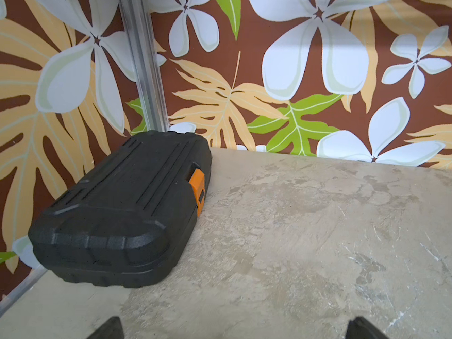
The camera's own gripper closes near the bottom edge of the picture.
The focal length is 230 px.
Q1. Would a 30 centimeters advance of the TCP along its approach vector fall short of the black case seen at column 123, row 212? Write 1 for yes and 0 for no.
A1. 0

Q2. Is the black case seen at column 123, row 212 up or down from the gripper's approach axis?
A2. down

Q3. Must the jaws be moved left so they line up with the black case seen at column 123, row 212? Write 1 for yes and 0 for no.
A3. 1

